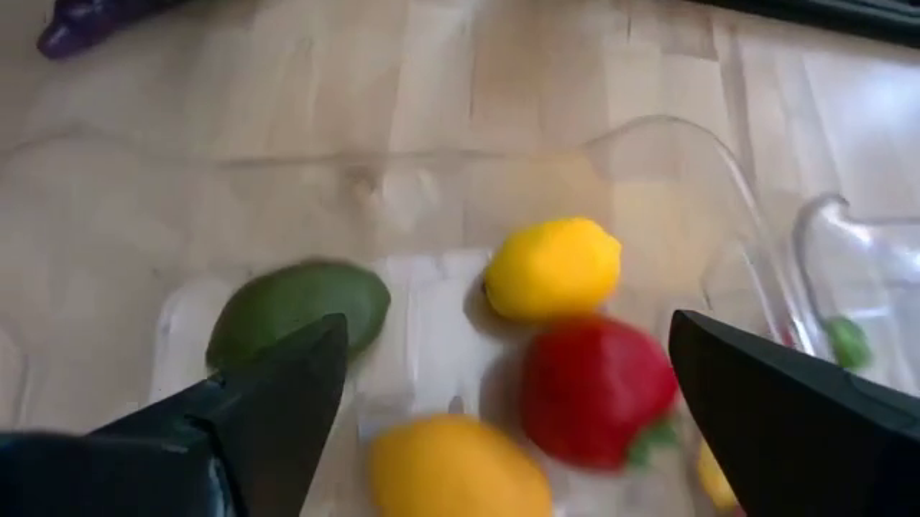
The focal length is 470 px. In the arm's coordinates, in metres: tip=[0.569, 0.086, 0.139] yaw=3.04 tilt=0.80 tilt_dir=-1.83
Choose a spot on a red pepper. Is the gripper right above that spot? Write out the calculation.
Red pepper: at (598, 392)
Spot straight below the gripper: (438, 409)
Offset right in the image ~ 0.054 m
Offset up in the image ~ 0.000 m
Image right, in the arm's axes = (cos(yaw), sin(yaw)) = (cos(3.04), sin(3.04)) = (-0.995, 0.101)
Image up, in the arm's axes = (-sin(yaw), cos(yaw)) = (-0.101, -0.995)
Move = offset right * image right + offset up * image up = 0.054 * (-0.995, 0.101) + 0.000 * (-0.101, -0.995) = (-0.054, 0.005) m
New position = tip + move = (0.569, 0.086) + (-0.054, 0.005) = (0.515, 0.091) m
Distance to move = sqrt((-0.054)**2 + 0.005**2) = 0.054 m
Lined up (within 0.02 m)? 0.054 >= 0.02, so no
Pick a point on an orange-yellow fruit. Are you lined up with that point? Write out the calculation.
Orange-yellow fruit: at (446, 467)
Spot straight below the gripper: (438, 409)
Offset right in the image ~ -0.002 m
Offset up in the image ~ -0.026 m
Image right, in the arm's axes = (cos(yaw), sin(yaw)) = (cos(3.04), sin(3.04)) = (-0.995, 0.101)
Image up, in the arm's axes = (-sin(yaw), cos(yaw)) = (-0.101, -0.995)
Move = offset right * image right + offset up * image up = -0.002 * (-0.995, 0.101) + (-0.026) * (-0.101, -0.995) = (0.005, 0.026) m
New position = tip + move = (0.569, 0.086) + (0.005, 0.026) = (0.574, 0.112) m
Distance to move = sqrt(0.005**2 + 0.026**2) = 0.026 m
Lined up (within 0.02 m)? 0.026 >= 0.02, so no
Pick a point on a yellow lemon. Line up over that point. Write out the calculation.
Yellow lemon: at (554, 267)
Spot straight below the gripper: (438, 409)
Offset right in the image ~ 0.045 m
Offset up in the image ~ 0.057 m
Image right, in the arm's axes = (cos(yaw), sin(yaw)) = (cos(3.04), sin(3.04)) = (-0.995, 0.101)
Image up, in the arm's axes = (-sin(yaw), cos(yaw)) = (-0.101, -0.995)
Move = offset right * image right + offset up * image up = 0.045 * (-0.995, 0.101) + 0.057 * (-0.101, -0.995) = (-0.051, -0.052) m
New position = tip + move = (0.569, 0.086) + (-0.051, -0.052) = (0.518, 0.034) m
Distance to move = sqrt((-0.051)**2 + (-0.052)**2) = 0.073 m
Already lined up (within 0.02 m)? 0.073 >= 0.02, so no
